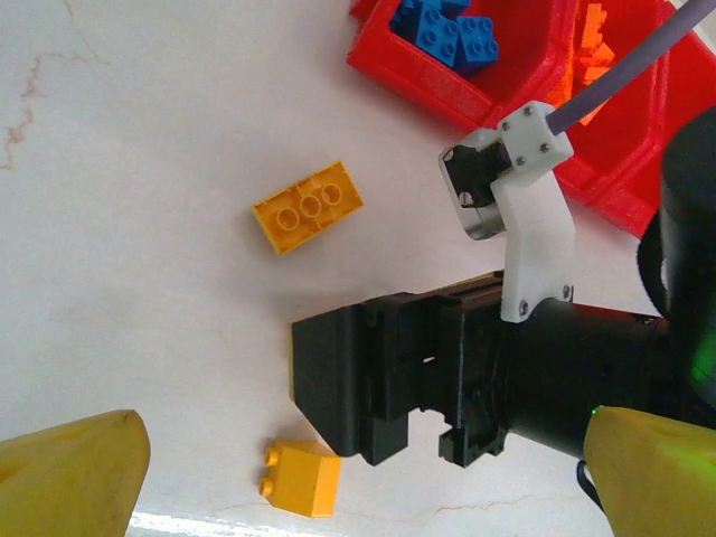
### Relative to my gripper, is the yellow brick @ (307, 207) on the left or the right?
left

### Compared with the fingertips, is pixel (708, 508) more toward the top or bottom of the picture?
bottom

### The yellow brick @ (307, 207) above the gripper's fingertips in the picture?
yes

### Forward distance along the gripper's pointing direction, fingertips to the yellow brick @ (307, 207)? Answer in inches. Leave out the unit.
6.8

